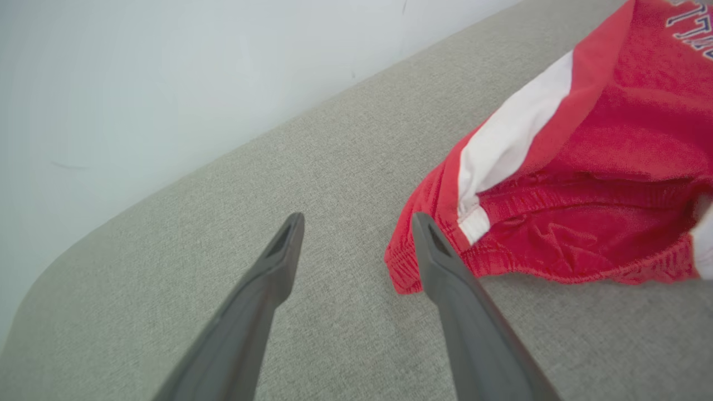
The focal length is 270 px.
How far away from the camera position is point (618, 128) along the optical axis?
0.136m

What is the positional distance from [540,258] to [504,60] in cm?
22.0

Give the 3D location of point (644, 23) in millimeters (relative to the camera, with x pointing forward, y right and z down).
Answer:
(144, 167, -98)

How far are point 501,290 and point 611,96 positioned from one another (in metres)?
0.116

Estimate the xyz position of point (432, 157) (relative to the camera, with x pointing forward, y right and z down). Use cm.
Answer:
(20.8, 5.9, -2.7)

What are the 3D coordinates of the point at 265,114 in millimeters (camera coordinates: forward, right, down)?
(446, -148, -130)

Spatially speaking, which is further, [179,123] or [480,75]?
[179,123]

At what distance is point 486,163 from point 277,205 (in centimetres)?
16.1

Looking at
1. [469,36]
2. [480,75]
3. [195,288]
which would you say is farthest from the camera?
[469,36]

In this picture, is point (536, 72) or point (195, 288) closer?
point (195, 288)

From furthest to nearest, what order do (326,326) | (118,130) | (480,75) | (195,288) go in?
1. (118,130)
2. (480,75)
3. (195,288)
4. (326,326)

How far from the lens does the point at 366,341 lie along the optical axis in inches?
5.71

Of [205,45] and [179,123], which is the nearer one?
[205,45]

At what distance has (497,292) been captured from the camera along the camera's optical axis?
5.64 inches

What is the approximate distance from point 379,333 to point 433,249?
89 millimetres

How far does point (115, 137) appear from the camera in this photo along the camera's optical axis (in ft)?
1.208

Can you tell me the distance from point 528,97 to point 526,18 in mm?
287

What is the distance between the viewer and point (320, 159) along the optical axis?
0.242 metres

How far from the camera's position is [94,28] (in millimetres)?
289

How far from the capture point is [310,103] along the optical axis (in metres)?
0.469

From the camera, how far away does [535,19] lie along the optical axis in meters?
0.313

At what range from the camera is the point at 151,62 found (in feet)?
1.096
